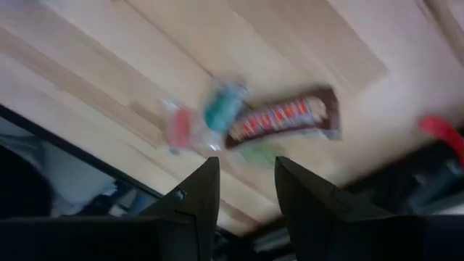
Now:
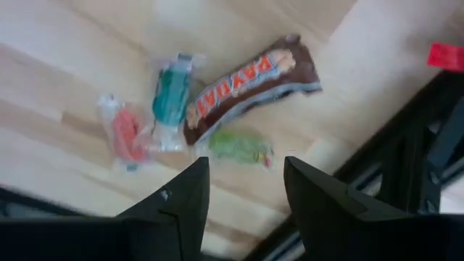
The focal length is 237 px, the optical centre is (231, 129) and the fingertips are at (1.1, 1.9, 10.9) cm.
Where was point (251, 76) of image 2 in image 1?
[290, 114]
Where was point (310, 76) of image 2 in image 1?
[335, 124]
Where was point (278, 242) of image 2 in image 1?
[274, 228]
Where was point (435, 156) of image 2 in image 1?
[417, 196]
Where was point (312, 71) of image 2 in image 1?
[337, 120]
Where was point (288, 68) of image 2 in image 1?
[320, 117]
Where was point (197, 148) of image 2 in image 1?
[231, 152]
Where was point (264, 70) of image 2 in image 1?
[301, 113]
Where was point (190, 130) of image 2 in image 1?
[232, 140]
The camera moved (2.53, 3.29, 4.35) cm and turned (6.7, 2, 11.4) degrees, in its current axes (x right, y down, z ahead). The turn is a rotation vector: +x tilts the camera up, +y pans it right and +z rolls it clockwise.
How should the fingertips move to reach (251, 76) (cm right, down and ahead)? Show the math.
Same point in image 1: (290, 114)
Lens distortion: small
Corrected for the turn = (290, 114) rotated by (-6.7, -2, -11.4) degrees = (280, 131)
Parallax in y = 131 - 76 = 55 px
Pixels from centre = 131 - 129 = 2 px
Depth = (focal length * move down - pixels from centre * move ahead) / parallax = (237 * 3.29 - 2 * 4.35) / 55 = (779.73 - 8.7) / 55 = 771.03 / 55 = 14.0 cm
Right of the camera = (x - centre x) * depth / focal length = (251 - 231) * 14.0 / 237 = 1.2 cm
Down from the camera = (y - centre y) * depth / focal length = (76 - 129) * 14.0 / 237 = -3.1 cm
From the fingertips = (right, down, depth) - fingertips = (1.2, -3.1, 14.0) - (1.1, 1.9, 10.9) = (0.1, -5.0, 3.1) cm
Between the fingers? no
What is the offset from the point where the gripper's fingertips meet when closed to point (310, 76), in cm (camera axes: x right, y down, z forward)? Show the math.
Same point in image 1: (335, 124)
Lens distortion: small
Corrected for the turn = (335, 124) rotated by (-6.7, -2, -11.4) degrees = (325, 132)
Parallax in y = 132 - 76 = 56 px
Pixels from centre = 132 - 129 = 3 px
Depth = (focal length * move down - pixels from centre * move ahead) / parallax = (237 * 3.29 - 3 * 4.35) / 56 = (779.73 - 13.05) / 56 = 766.68 / 56 = 13.7 cm
Right of the camera = (x - centre x) * depth / focal length = (310 - 231) * 13.7 / 237 = 4.6 cm
Down from the camera = (y - centre y) * depth / focal length = (76 - 129) * 13.7 / 237 = -3.1 cm
From the fingertips = (right, down, depth) - fingertips = (4.6, -3.1, 13.7) - (1.1, 1.9, 10.9) = (3.5, -5.0, 2.8) cm
Between the fingers? no
